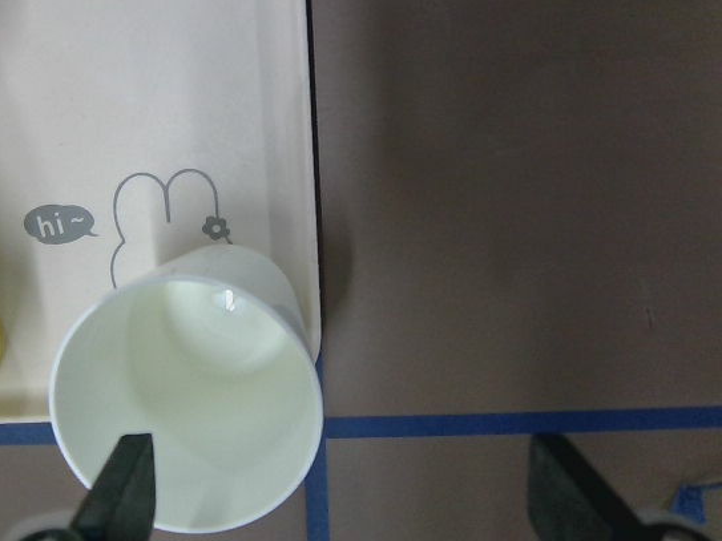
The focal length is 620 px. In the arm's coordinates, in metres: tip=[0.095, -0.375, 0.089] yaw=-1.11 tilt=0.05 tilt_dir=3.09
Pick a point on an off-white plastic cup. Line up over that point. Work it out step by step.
Off-white plastic cup: pixel (192, 355)
Going straight down, the gripper lands at: (337, 327)
Offset right in the picture ≈ -0.060 m
Offset up in the picture ≈ -0.011 m
Picture right, in the arm's axes = (cos(yaw), sin(yaw)) = (cos(-1.11), sin(-1.11)) = (0.445, -0.896)
Picture up, in the arm's axes = (-sin(yaw), cos(yaw)) = (0.896, 0.445)
Move = offset right × picture right + offset up × picture up = -0.060 × (0.445, -0.896) + (-0.011) × (0.896, 0.445) = (-0.037, 0.049) m
Target = tip + move = (0.095, -0.375) + (-0.037, 0.049) = (0.058, -0.326) m
Length of the move = √((-0.037)² + 0.049²) = 0.061 m
Lined up before the move (within 0.02 m)? 0.061 ≥ 0.02, so no
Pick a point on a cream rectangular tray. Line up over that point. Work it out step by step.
Cream rectangular tray: pixel (124, 121)
Going straight down, the gripper lands at: (337, 327)
Offset right in the picture ≈ -0.080 m
Offset up in the picture ≈ 0.086 m
Picture right, in the arm's axes = (cos(yaw), sin(yaw)) = (cos(-1.11), sin(-1.11)) = (0.445, -0.896)
Picture up, in the arm's axes = (-sin(yaw), cos(yaw)) = (0.896, 0.445)
Move = offset right × picture right + offset up × picture up = -0.080 × (0.445, -0.896) + 0.086 × (0.896, 0.445) = (0.041, 0.110) m
Target = tip + move = (0.095, -0.375) + (0.041, 0.110) = (0.136, -0.265) m
Length of the move = √(0.041² + 0.110²) = 0.117 m
Lined up before the move (within 0.02 m)? 0.117 ≥ 0.02, so no
